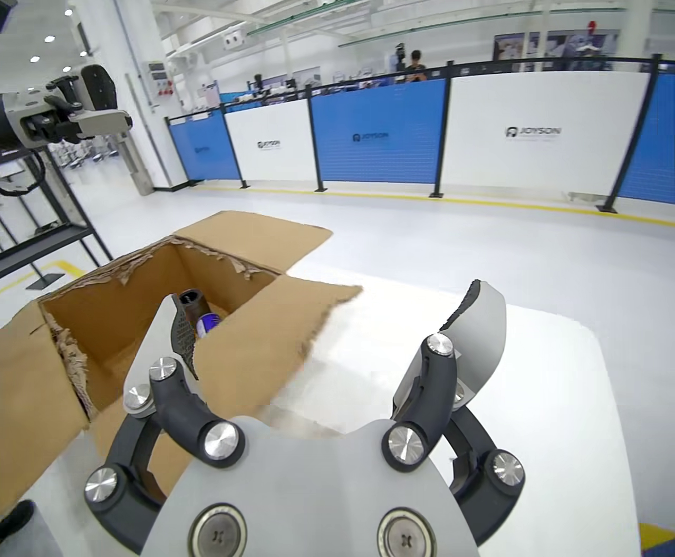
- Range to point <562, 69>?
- 1.76 m
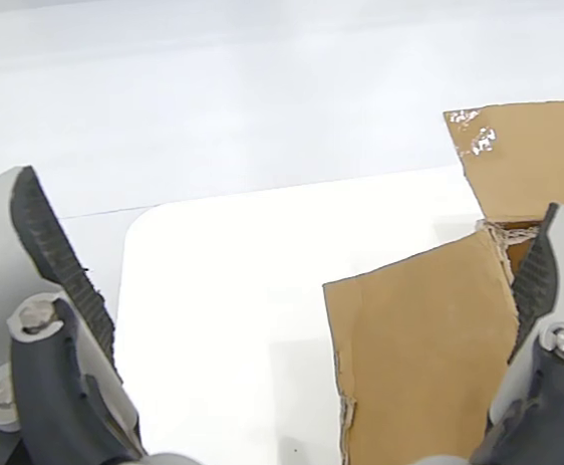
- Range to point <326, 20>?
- 2.07 m
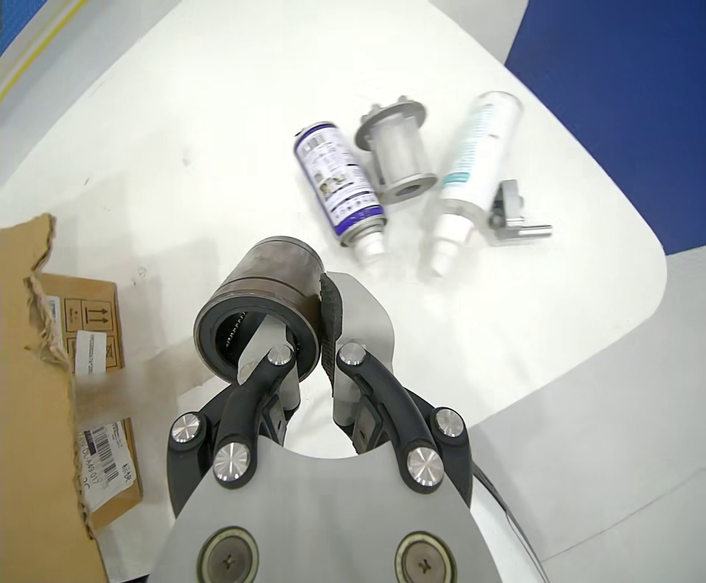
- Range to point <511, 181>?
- 0.19 m
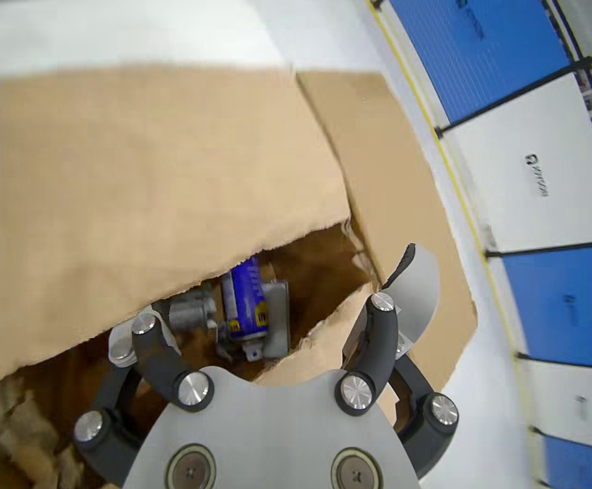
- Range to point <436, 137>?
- 2.24 m
